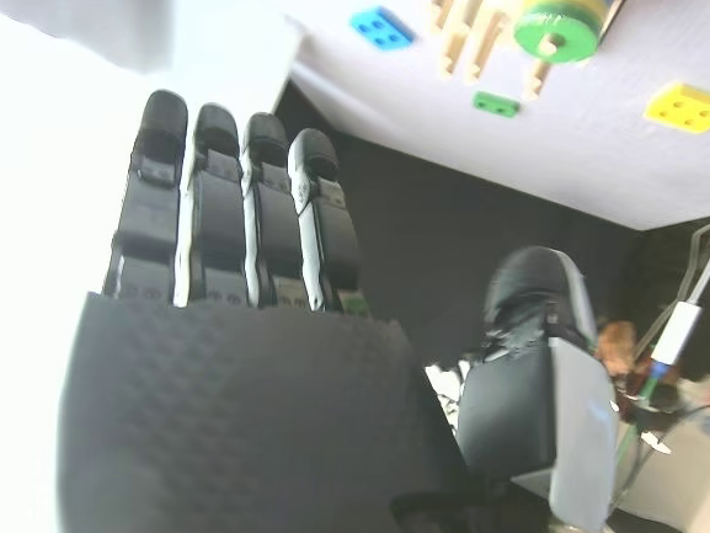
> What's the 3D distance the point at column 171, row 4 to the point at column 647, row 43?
43.8 centimetres.
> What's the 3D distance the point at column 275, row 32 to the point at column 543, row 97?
28.7 centimetres.
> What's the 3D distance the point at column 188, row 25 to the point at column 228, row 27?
4.3 centimetres.
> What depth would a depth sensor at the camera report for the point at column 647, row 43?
27.7 centimetres.
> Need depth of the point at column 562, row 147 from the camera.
50.8 centimetres.
